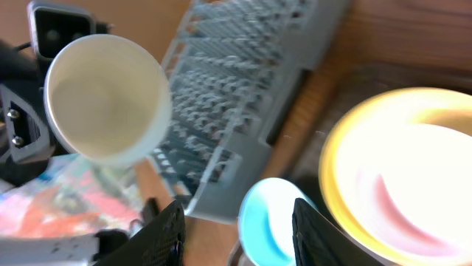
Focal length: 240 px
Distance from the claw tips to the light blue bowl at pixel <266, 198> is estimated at 29.3 cm.
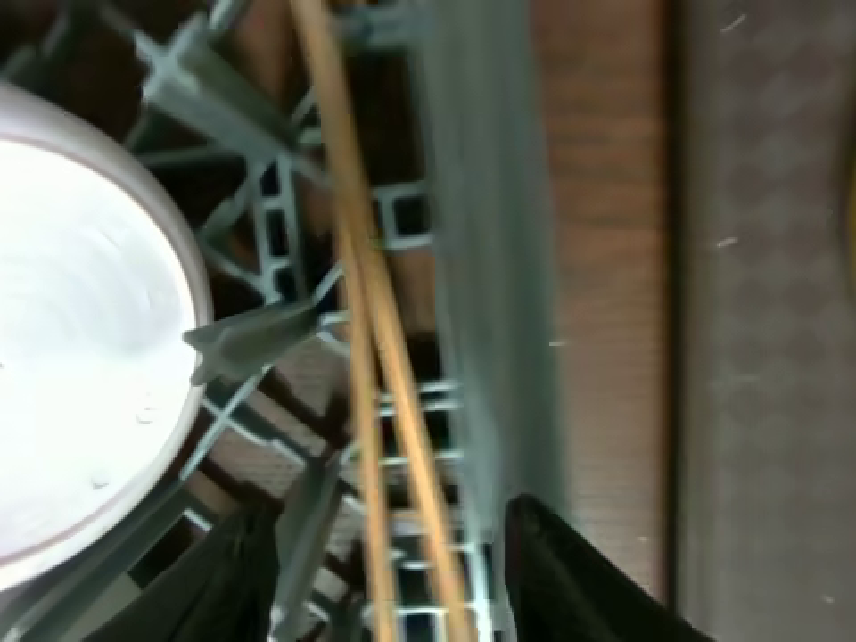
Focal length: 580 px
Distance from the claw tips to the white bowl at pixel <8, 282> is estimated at 8.1 cm.
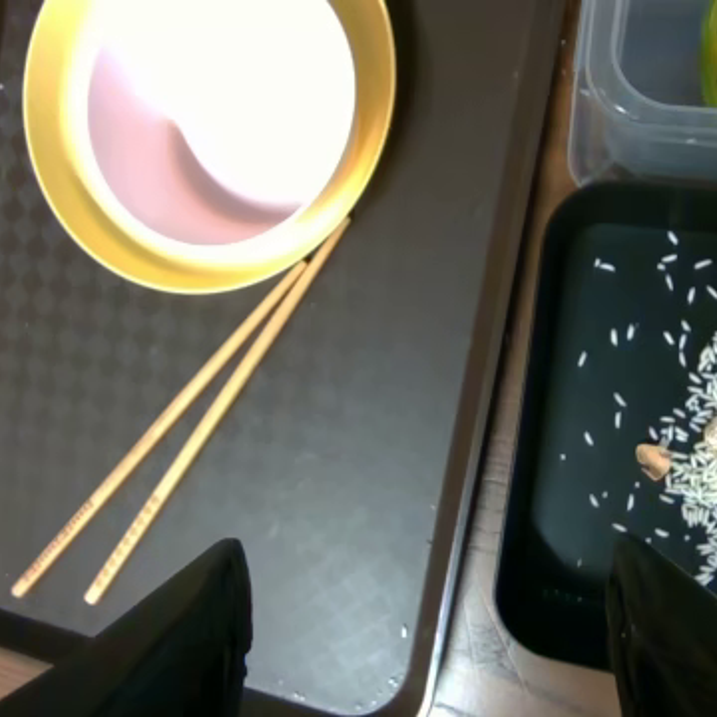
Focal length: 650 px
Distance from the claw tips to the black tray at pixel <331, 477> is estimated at 22.0 cm.
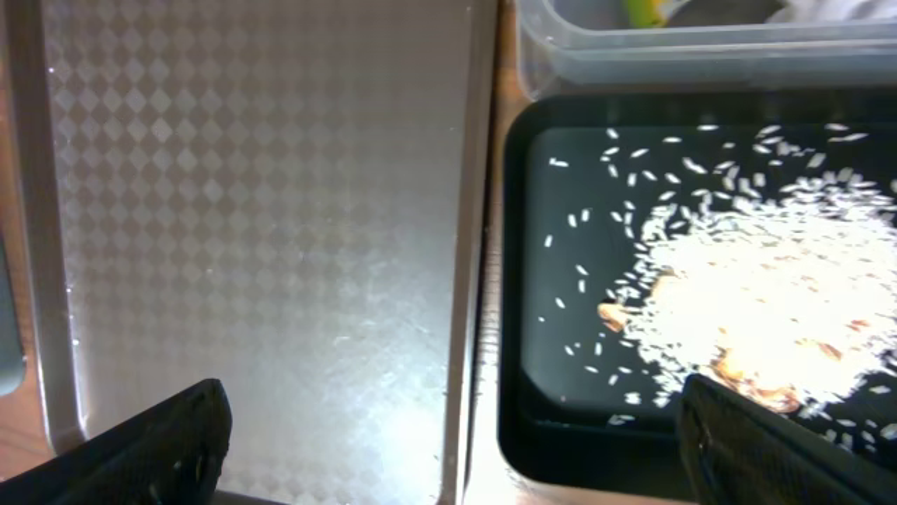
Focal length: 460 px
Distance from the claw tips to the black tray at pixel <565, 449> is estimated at 18.8 cm.
